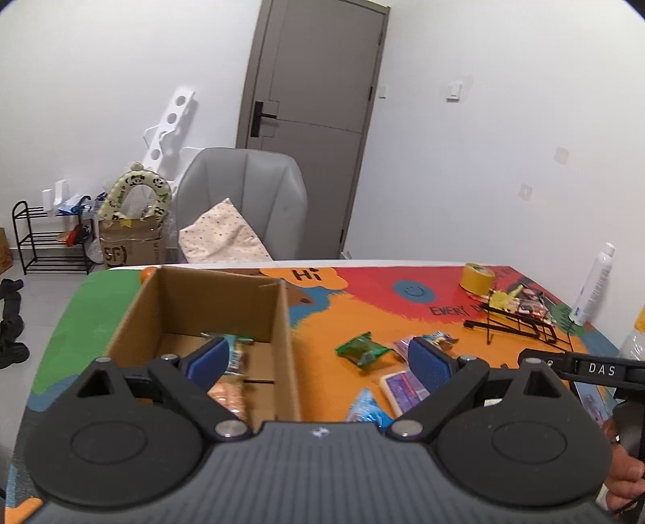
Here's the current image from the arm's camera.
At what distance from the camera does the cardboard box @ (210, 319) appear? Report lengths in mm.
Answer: Maybe 357 mm.
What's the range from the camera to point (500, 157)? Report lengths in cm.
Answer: 95.9 cm or so.
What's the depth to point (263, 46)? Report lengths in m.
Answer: About 1.474 m.
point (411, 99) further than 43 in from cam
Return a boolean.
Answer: true
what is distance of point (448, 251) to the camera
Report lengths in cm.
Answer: About 127.4 cm from the camera.
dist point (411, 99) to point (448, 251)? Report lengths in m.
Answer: About 0.906 m.
